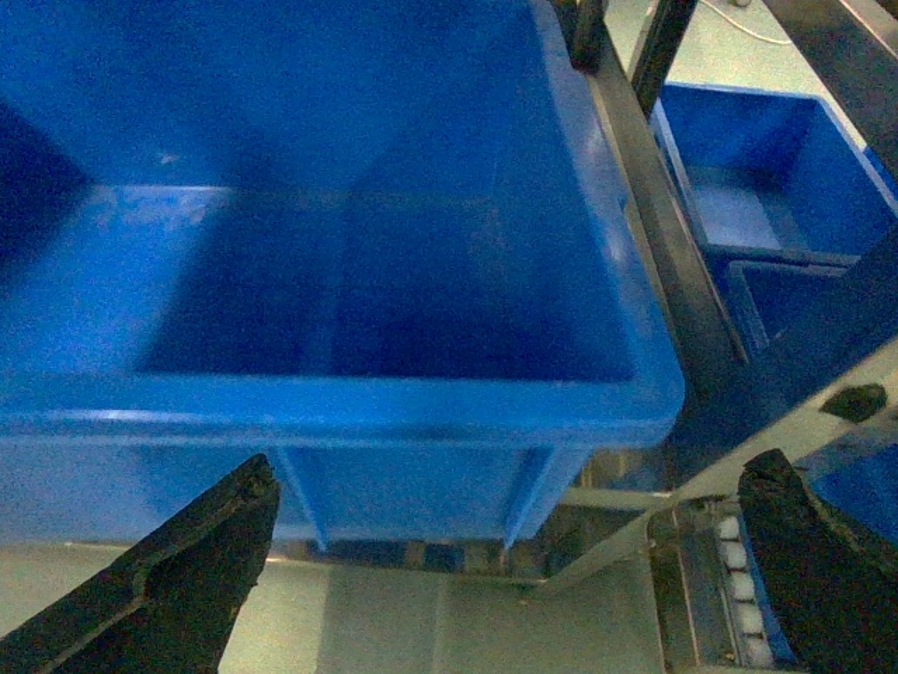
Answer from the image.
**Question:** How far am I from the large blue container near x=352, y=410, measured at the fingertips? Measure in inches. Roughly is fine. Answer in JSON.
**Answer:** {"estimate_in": 3}

